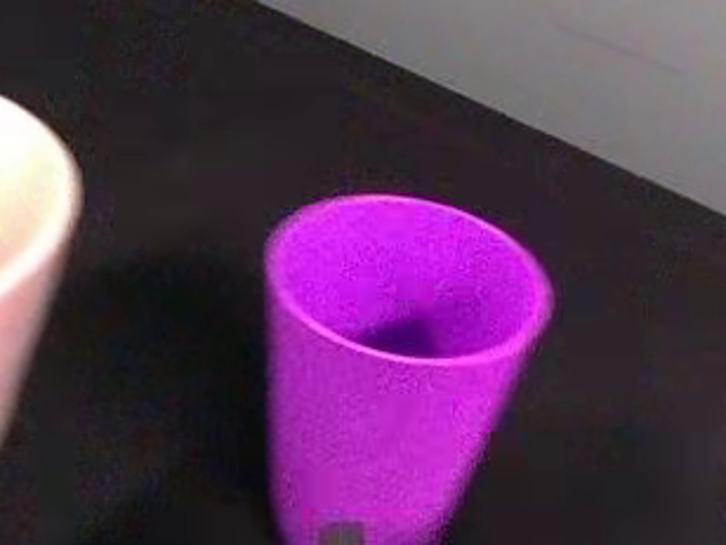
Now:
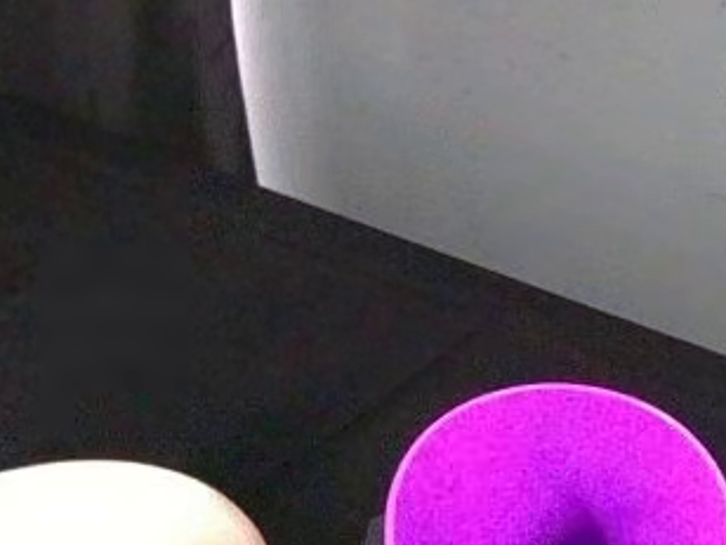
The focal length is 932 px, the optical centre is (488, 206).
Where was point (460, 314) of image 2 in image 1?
[294, 65]
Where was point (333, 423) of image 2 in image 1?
[146, 136]
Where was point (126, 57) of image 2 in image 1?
out of view
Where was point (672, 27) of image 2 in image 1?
out of view
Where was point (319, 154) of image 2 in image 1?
out of view
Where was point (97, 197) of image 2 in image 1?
out of view
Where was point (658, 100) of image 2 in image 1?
out of view
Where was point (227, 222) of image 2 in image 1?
out of view
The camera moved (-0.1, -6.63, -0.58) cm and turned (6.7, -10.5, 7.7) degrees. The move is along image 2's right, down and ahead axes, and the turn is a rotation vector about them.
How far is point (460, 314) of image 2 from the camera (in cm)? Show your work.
Match in image 1: (294, 65)
Lens distortion: small
Corrected for the turn = (294, 65) rotated by (-6.7, 10.5, -7.7) degrees = (459, 192)
Shift in y = 192 - 314 = -122 px
Pixels from centre = 192 - 206 = -14 px
Depth = (focal length * move down - pixels from centre * move ahead) / shift = (932 * (-6.63) - (-14) * (-0.58)) / (-122) = (-6179.16 - 8.12) / (-122) = -6187.28 / (-122) = 50.7 cm
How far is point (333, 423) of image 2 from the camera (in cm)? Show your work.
Match in image 1: (146, 136)
Lens distortion: small
Corrected for the turn = (146, 136) rotated by (-6.7, 10.5, -7.7) degrees = (330, 279)
Shift in y = 279 - 423 = -144 px
Pixels from centre = 279 - 206 = 73 px
Depth = (focal length * move down - pixels from centre * move ahead) / shift = (932 * (-6.63) - 73 * (-0.58)) / (-144) = (-6179.16 - (-42.34)) / (-144) = -6136.82 / (-144) = 42.6 cm
